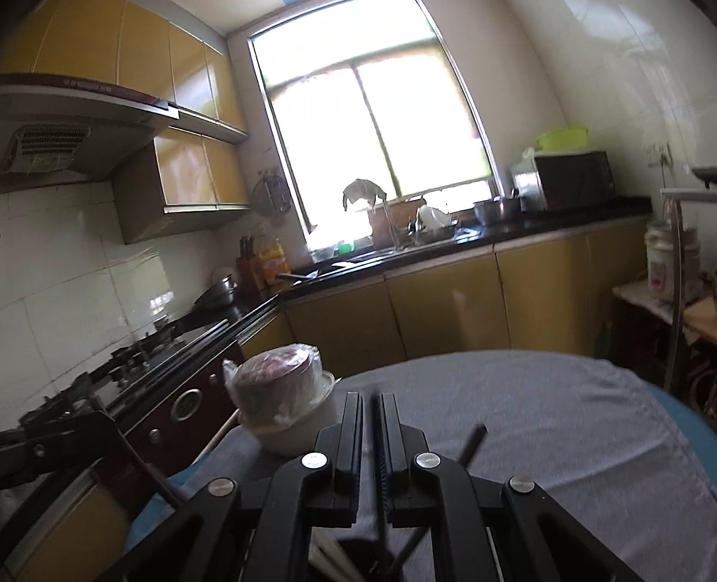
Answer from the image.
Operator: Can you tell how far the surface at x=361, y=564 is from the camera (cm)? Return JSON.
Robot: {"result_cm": 16.4}
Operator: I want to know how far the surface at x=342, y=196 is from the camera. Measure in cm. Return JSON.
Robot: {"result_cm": 139.9}
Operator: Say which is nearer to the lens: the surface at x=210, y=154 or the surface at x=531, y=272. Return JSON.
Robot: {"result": "surface at x=531, y=272"}
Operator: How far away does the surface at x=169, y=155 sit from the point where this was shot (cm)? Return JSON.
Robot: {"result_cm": 103.6}
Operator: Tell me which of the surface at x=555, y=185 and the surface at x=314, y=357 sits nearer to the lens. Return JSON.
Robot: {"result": "surface at x=314, y=357"}
